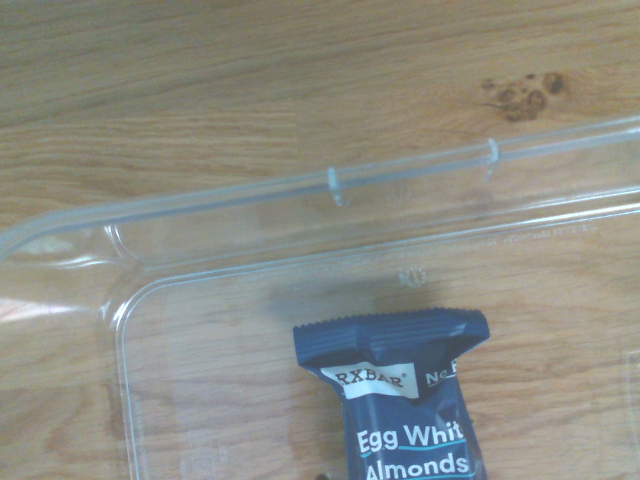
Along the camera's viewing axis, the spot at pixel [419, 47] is 8.9 inches out.
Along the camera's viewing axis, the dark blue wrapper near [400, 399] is 6.9 inches out.
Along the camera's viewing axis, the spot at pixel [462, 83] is 8.8 inches out.
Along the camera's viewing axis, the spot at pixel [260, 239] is 8.9 inches out.
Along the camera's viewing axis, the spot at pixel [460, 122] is 8.7 inches out.
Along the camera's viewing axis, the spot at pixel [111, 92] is 9.3 inches out.
